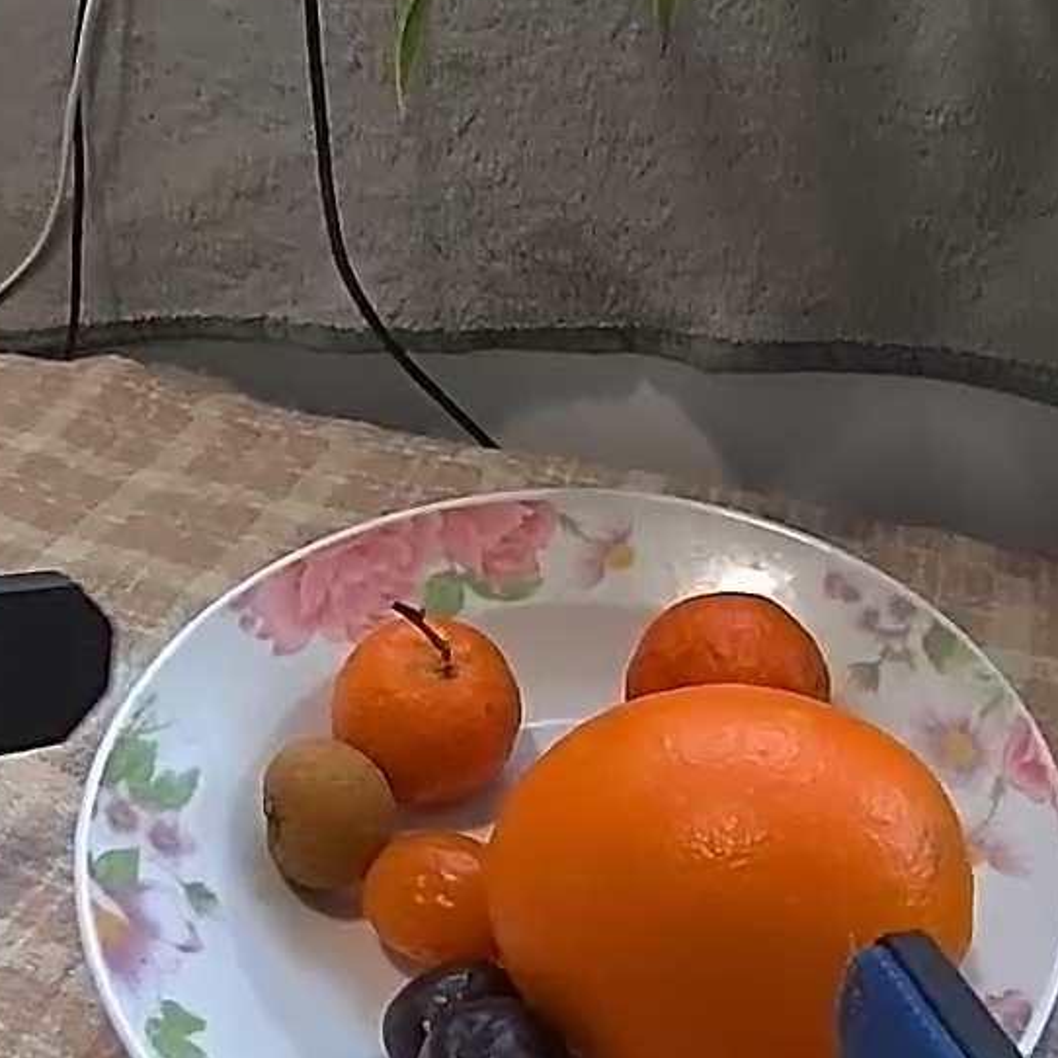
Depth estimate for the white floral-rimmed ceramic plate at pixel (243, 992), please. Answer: Around 19 cm
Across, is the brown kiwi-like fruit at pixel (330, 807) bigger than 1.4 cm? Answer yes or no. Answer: Yes
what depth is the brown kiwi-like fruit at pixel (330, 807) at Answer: Around 21 cm
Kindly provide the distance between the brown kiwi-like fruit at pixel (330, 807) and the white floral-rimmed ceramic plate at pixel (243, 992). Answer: Around 4 cm
